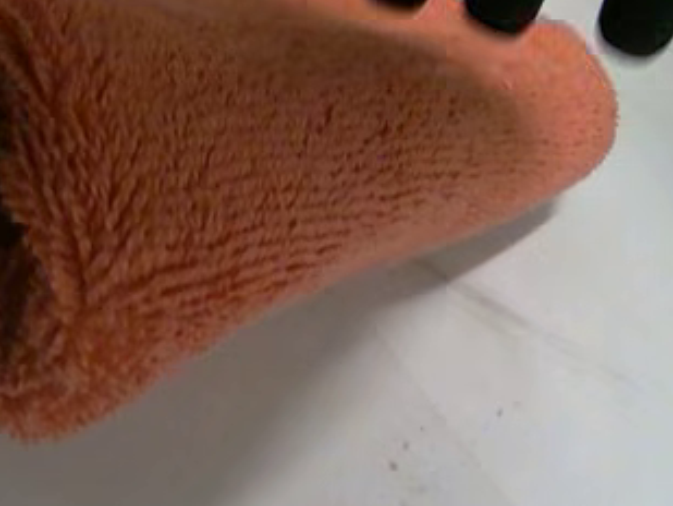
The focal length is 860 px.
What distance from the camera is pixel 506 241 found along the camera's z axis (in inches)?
9.12

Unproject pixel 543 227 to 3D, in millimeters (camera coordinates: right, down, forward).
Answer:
(59, -7, 247)

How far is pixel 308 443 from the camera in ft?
0.514

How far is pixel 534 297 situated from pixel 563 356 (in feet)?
0.056

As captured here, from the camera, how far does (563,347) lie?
220 millimetres

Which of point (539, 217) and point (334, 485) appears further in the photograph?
point (539, 217)

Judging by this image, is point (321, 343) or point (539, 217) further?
point (539, 217)

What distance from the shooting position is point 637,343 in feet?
0.805

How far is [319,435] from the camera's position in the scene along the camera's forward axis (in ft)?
0.521

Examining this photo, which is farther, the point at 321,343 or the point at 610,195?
the point at 610,195

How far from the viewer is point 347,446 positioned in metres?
0.161

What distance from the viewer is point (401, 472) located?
0.531 feet

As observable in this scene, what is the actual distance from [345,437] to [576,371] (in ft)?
0.265

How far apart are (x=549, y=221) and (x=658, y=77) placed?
240 millimetres

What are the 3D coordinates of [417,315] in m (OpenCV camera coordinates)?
(0.018, 0.013, 0.192)

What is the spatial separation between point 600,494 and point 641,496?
0.015m

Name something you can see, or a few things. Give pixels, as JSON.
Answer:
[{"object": "towel", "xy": [242, 151]}]

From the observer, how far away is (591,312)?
0.785 ft
